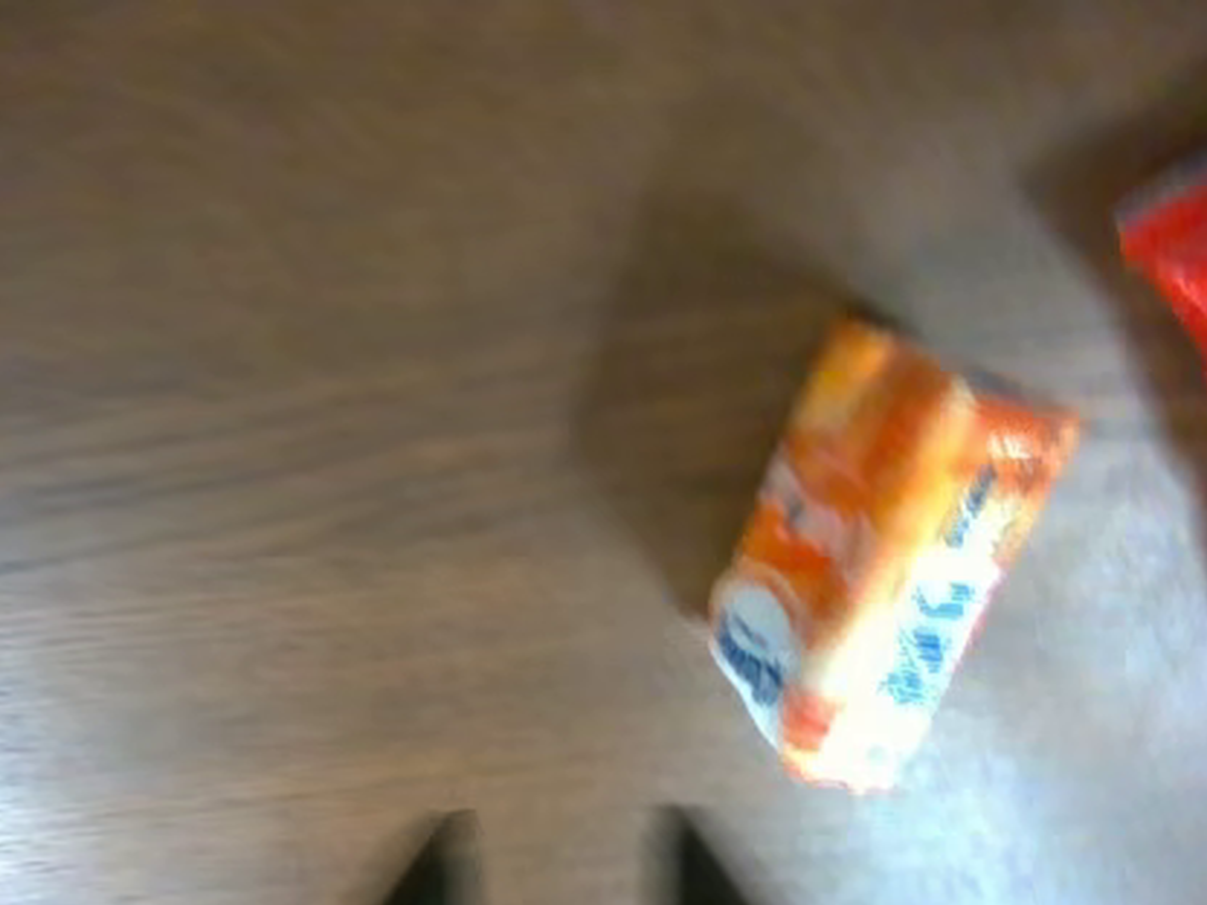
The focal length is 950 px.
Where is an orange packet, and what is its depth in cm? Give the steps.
Location: (921, 459)
Endpoints: (781, 754), (956, 379)
Size in pixels = sqrt((956 - 781)^2 + (754 - 379)^2) = 414 px
True size: about 7.0 cm
Distance from the camera = focal length * true size / size in pixels = 950 * 7.0 / 414 = 16.1 cm
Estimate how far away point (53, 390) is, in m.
0.172
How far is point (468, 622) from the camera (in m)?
0.204
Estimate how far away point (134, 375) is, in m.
0.173
